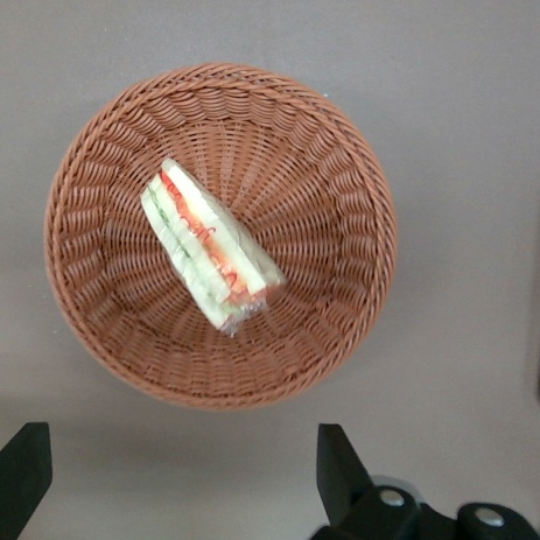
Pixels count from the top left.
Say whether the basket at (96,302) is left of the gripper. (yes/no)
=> Yes
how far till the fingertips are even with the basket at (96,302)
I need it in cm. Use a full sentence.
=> The basket at (96,302) lies ahead of the gripper tips, along the gripper axis, by 25.6 cm.
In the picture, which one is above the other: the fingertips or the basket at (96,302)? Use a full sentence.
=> In the picture, the basket at (96,302) is above the fingertips.
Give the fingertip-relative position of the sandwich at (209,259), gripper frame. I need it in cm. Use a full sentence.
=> The move that takes the tool tip to the sandwich at (209,259), in its own frame, is 0.5 cm right, 4.3 cm up and 17.1 cm forward.
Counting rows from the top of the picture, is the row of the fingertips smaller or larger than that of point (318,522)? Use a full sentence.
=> The row number is smaller for the fingertips.
